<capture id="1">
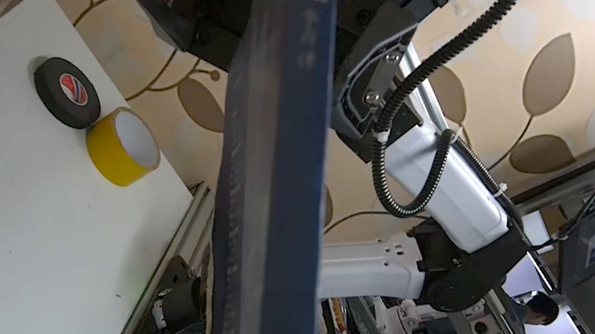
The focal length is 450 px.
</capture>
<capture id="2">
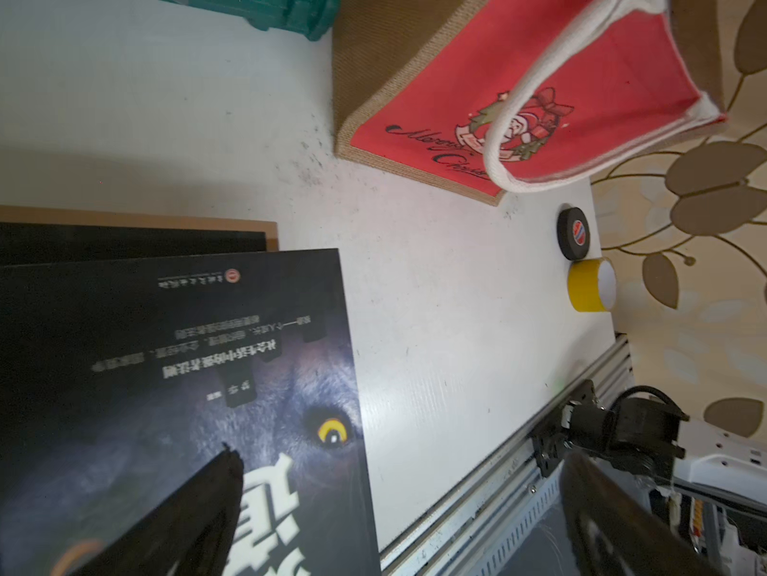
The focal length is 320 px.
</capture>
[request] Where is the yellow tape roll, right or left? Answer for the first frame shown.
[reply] Left
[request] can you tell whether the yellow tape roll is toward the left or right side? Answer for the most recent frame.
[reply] Right
